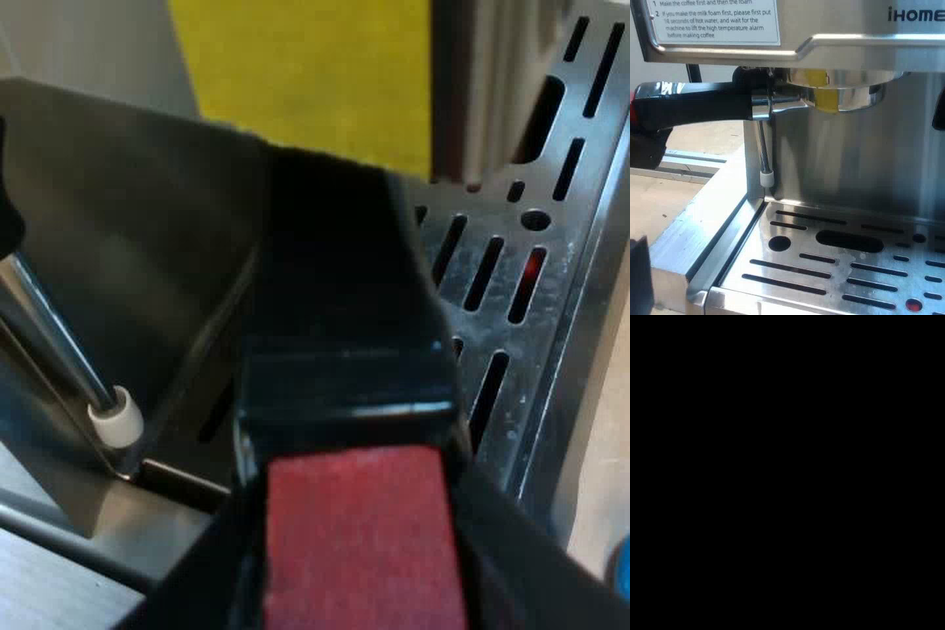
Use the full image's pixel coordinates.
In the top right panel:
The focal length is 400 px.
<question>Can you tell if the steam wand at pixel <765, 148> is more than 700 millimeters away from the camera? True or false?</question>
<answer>false</answer>
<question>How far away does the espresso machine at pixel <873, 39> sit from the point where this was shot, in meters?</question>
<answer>about 0.183 meters</answer>
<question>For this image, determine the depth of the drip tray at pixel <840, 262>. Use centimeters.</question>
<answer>about 31.1 centimeters</answer>
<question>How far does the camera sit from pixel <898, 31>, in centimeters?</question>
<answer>about 17.8 centimeters</answer>
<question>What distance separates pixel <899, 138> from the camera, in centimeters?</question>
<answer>about 32.0 centimeters</answer>
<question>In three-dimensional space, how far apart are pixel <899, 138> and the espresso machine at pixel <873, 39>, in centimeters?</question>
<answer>about 15.1 centimeters</answer>
